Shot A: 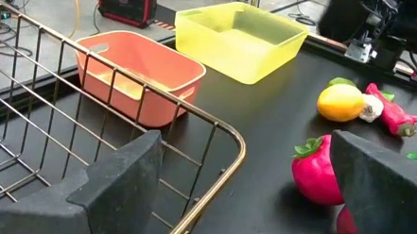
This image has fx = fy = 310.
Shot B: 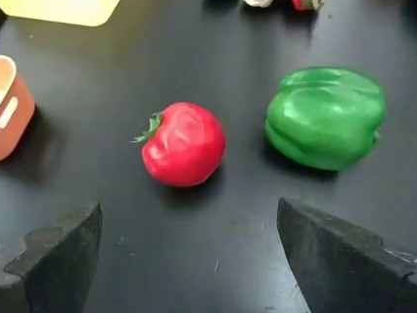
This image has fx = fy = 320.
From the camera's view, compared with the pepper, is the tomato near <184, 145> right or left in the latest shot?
Left
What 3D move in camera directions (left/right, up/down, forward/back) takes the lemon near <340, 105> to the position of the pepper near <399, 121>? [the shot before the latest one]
Right by 9.6 cm, down by 2.5 cm and forward by 1.7 cm
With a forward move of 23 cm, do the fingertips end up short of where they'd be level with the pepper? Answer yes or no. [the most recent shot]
No
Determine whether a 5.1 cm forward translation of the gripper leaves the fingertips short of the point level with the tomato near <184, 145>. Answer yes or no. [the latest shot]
Yes
